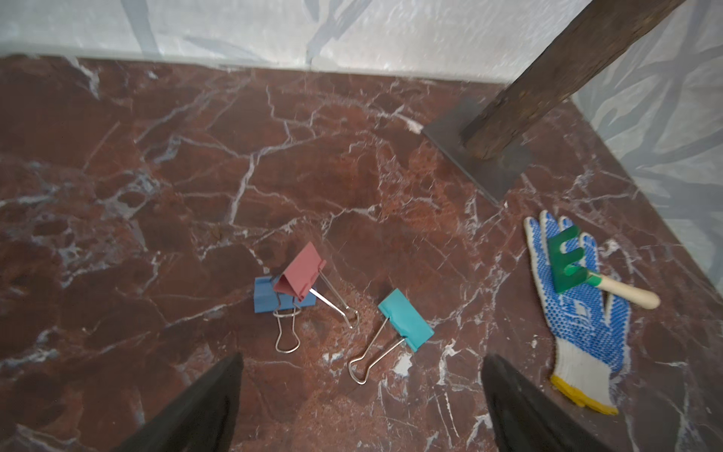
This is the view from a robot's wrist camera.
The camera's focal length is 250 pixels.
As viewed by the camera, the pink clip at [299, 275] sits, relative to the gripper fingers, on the left.
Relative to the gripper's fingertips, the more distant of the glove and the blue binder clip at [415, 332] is the glove.
